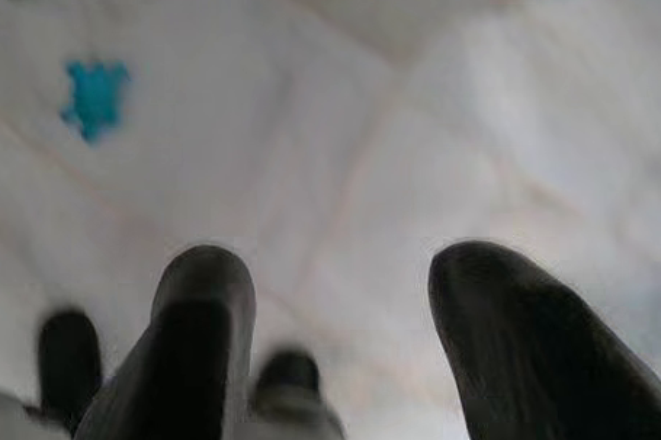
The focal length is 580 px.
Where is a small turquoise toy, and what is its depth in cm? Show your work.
Pixel: (93, 111)
Endpoints: (90, 143), (98, 62)
Size in pixels = sqrt((98 - 90)^2 + (143 - 62)^2) = 81 px
True size: about 9.2 cm
Distance from the camera = focal length * true size / size in pixels = 580 * 9.2 / 81 = 65.9 cm
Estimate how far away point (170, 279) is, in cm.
9.8
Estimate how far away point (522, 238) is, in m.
0.624
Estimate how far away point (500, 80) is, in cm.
63.3
